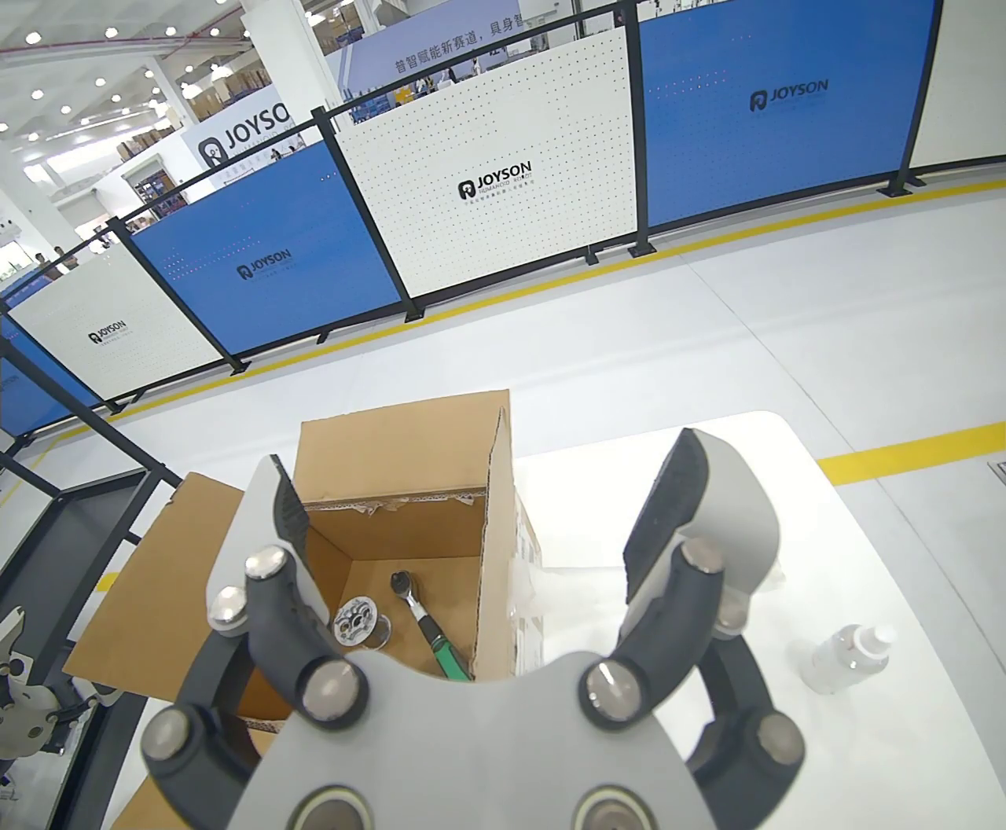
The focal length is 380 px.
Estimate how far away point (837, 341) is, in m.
1.348
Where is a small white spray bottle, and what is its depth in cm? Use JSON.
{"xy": [853, 652], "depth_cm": 27.0}
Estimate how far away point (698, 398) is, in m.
1.368
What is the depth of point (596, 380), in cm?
157.0
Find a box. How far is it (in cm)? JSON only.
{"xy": [410, 485], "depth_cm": 43.4}
